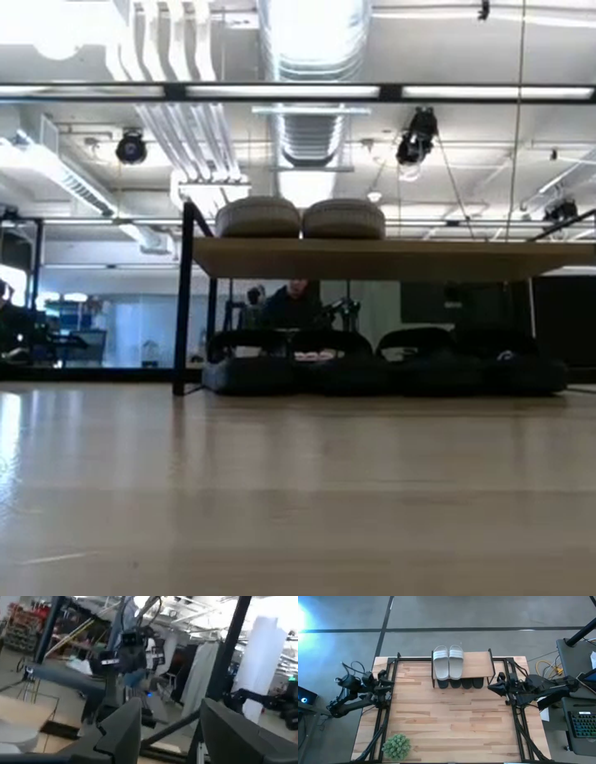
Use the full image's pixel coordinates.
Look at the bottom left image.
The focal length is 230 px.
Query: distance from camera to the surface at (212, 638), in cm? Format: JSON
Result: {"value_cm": 495.5}
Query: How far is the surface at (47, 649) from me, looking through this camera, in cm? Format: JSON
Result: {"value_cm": 121.8}
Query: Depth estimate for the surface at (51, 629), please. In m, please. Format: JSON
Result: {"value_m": 1.176}
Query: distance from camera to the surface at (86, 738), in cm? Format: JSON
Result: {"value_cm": 6.7}
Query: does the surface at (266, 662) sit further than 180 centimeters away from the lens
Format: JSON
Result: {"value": true}
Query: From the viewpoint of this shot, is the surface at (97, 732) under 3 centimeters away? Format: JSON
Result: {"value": false}
